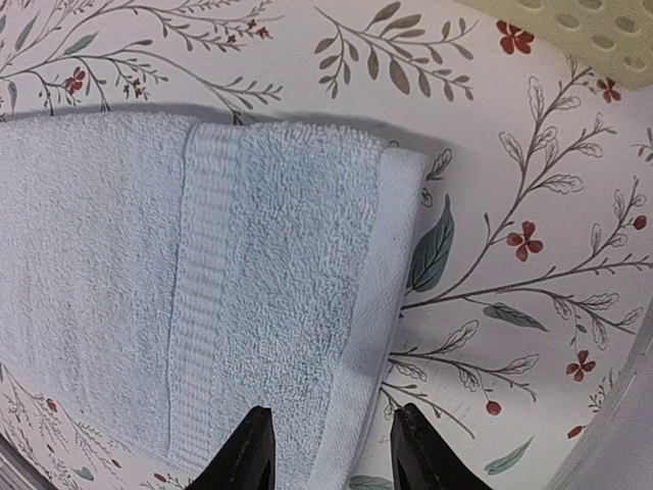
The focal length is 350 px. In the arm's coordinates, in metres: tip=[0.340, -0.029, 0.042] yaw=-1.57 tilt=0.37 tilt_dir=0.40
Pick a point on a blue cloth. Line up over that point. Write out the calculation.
Blue cloth: at (200, 273)
Going straight down, the gripper lands at: (345, 369)
Offset right in the picture: about -0.058 m
Offset up in the picture: about 0.037 m
Picture right, in the arm's axes = (cos(yaw), sin(yaw)) = (cos(-1.57), sin(-1.57)) = (0.001, -1.000)
Picture up, in the arm's axes = (-sin(yaw), cos(yaw)) = (1.000, 0.001)
Move = offset right * picture right + offset up * picture up = -0.058 * (0.001, -1.000) + 0.037 * (1.000, 0.001) = (0.037, 0.058) m
New position = tip + move = (0.340, -0.029) + (0.037, 0.058) = (0.377, 0.029) m
Distance to move = sqrt(0.037^2 + 0.058^2) = 0.069 m
Already lined up (within 0.02 m)? 0.069 >= 0.02, so no
